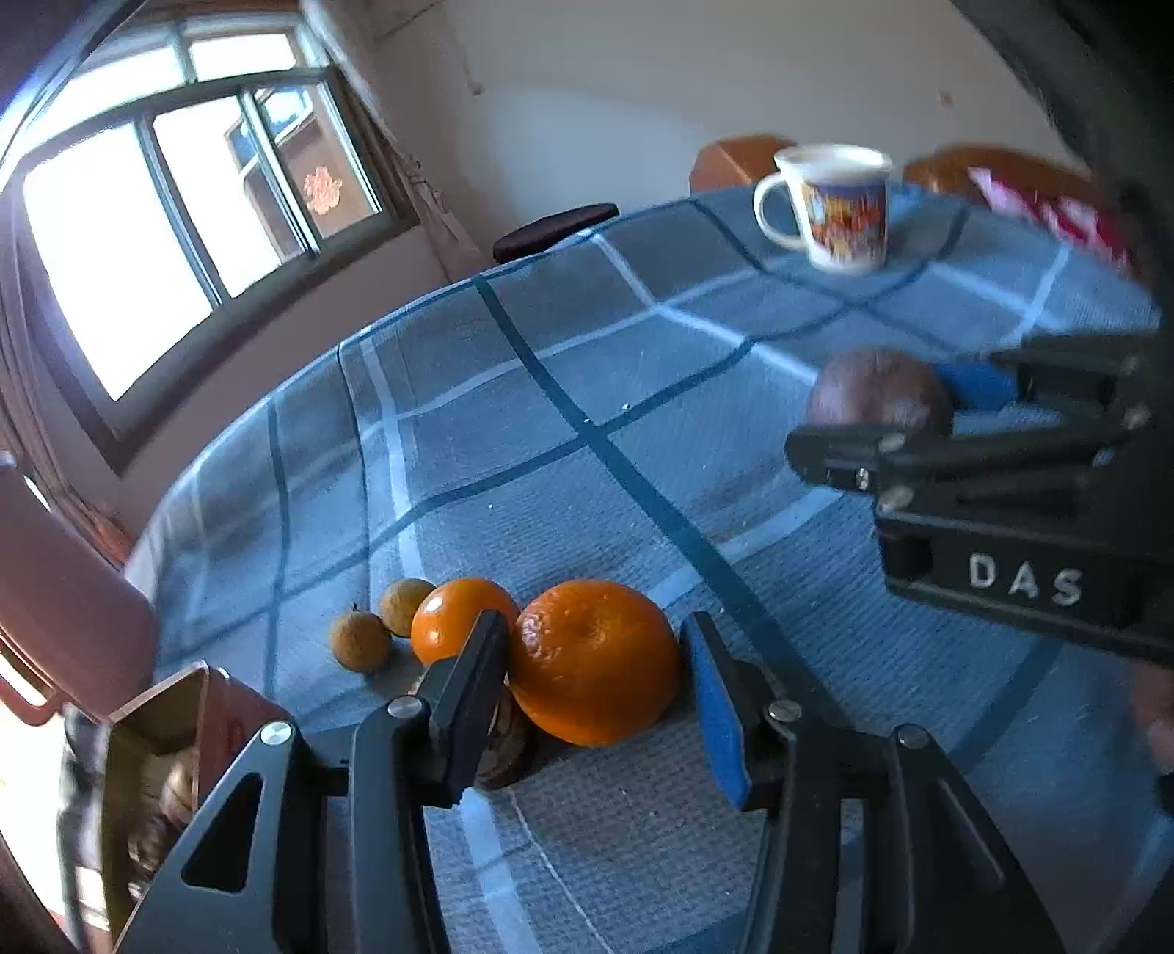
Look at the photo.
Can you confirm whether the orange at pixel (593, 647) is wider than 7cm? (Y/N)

N

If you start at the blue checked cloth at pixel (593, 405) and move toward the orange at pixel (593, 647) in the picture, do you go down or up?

down

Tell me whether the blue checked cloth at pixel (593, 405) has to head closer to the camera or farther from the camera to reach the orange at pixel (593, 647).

closer

